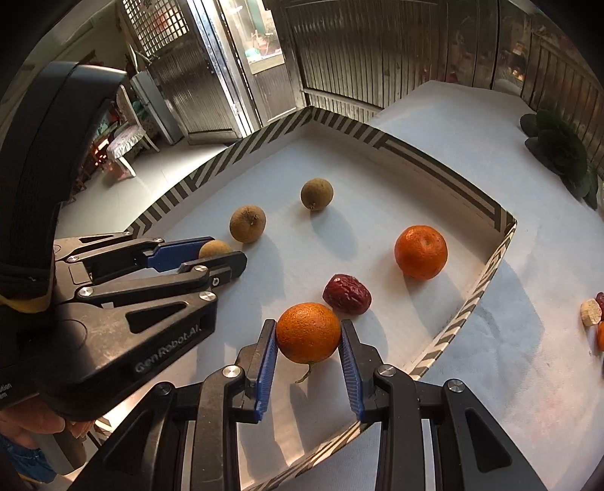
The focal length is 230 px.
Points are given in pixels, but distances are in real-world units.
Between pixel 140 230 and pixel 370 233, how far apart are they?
203mm

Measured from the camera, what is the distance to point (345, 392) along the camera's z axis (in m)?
0.12

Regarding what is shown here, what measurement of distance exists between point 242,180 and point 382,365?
20.3 centimetres

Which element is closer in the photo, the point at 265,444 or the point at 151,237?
the point at 265,444

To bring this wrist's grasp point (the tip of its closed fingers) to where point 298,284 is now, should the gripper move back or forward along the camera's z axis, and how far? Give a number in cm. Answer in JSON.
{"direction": "forward", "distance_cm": 2.5}

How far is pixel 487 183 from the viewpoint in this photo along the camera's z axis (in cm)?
16.6

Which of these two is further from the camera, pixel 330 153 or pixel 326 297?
pixel 330 153

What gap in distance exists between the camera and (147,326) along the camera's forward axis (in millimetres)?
69

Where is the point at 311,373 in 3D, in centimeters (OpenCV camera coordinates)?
(0.4, 6.2, 12.6)

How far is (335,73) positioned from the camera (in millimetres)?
626

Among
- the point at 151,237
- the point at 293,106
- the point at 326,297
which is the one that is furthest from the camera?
the point at 293,106

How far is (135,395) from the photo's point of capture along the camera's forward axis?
131mm

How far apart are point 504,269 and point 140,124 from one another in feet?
9.92

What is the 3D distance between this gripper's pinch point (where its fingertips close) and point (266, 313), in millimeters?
33

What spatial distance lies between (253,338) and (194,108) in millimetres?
2161

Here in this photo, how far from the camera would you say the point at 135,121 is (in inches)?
67.09

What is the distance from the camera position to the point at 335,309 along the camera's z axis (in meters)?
0.14

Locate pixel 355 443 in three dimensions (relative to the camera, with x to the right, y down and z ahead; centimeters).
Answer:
(3.0, 10.0, 10.3)

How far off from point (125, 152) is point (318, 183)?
9.080 ft

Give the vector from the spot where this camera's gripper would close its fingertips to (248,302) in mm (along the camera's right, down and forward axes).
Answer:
(-38, -13, 25)

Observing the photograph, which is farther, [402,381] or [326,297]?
[326,297]

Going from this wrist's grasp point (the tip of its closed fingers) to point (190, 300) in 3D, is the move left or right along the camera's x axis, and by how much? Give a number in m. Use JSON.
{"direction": "left", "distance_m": 0.047}

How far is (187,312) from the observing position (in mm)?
78

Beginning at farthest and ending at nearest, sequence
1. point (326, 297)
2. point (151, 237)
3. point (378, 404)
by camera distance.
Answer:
point (151, 237)
point (326, 297)
point (378, 404)

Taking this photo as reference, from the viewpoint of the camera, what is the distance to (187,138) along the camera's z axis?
6.186ft

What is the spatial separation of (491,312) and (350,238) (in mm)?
117

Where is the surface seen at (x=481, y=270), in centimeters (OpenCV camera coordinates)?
(12.7, 0.2, 13.2)
